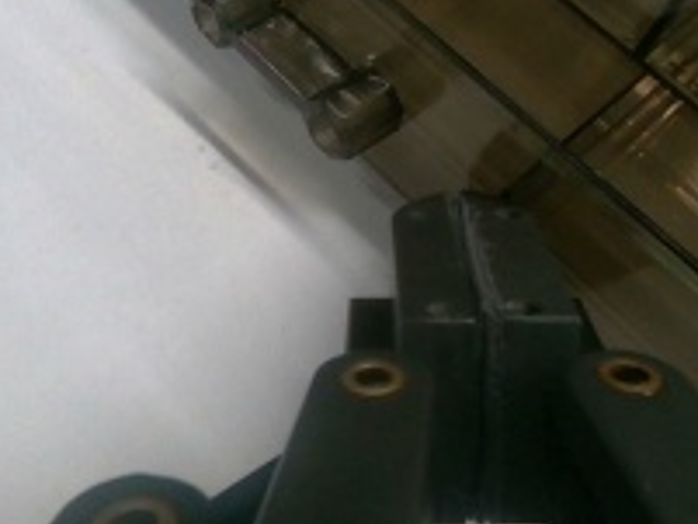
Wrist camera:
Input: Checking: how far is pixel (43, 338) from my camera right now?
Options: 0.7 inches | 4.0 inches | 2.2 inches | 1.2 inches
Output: 4.0 inches
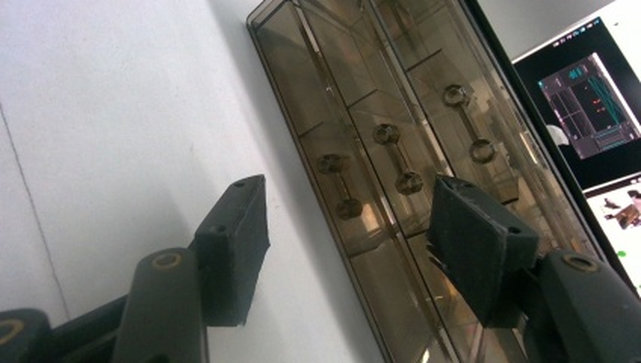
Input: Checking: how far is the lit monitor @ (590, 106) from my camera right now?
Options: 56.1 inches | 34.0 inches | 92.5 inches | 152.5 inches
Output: 56.1 inches
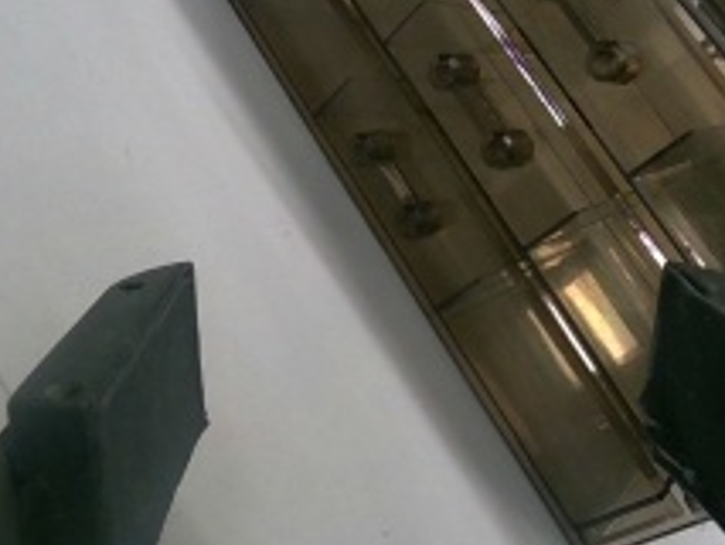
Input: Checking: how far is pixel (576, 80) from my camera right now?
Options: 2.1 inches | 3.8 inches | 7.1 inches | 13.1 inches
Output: 7.1 inches
